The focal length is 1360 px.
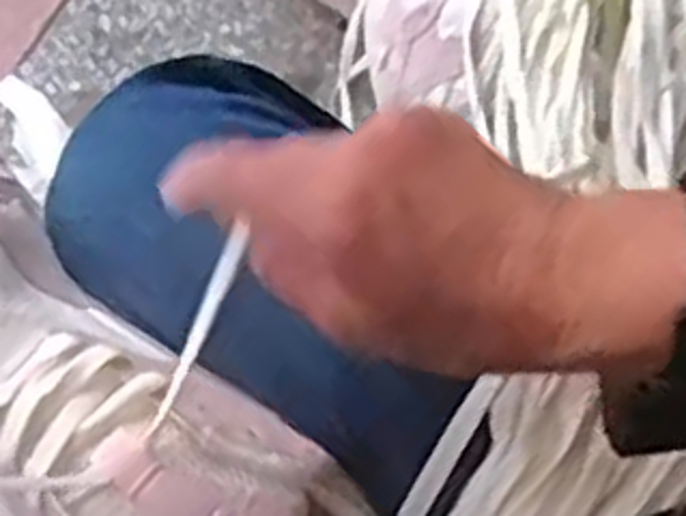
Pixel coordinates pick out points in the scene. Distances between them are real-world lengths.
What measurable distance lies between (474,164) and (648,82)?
44.5 cm

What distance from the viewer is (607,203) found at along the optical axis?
0.39 meters

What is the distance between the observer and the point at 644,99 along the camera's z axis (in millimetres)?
797

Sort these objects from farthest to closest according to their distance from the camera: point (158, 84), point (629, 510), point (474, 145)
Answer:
point (158, 84), point (629, 510), point (474, 145)

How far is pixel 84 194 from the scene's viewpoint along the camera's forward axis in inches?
20.75

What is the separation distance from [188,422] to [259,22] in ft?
1.97

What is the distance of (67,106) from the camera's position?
39.66 inches

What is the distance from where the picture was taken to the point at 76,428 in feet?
1.51

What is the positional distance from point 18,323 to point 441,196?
17.1 centimetres

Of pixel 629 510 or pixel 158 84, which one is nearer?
pixel 629 510

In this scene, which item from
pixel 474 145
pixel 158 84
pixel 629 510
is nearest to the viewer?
pixel 474 145

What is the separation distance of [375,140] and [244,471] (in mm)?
144

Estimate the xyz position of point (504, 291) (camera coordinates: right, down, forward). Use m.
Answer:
(0.044, 0.009, 0.379)

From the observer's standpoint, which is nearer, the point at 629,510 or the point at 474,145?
the point at 474,145

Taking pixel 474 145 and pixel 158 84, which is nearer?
pixel 474 145

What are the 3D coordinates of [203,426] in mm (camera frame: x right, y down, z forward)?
(-49, 59, 470)

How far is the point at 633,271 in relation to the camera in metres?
0.38

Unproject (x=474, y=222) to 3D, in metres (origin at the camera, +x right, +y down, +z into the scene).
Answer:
(0.037, -0.010, 0.386)

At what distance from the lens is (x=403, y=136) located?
39.1cm

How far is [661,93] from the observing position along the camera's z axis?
32.05 inches

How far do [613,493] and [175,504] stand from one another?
150mm

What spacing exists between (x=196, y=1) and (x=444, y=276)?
0.70 metres

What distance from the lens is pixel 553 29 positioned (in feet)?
2.66
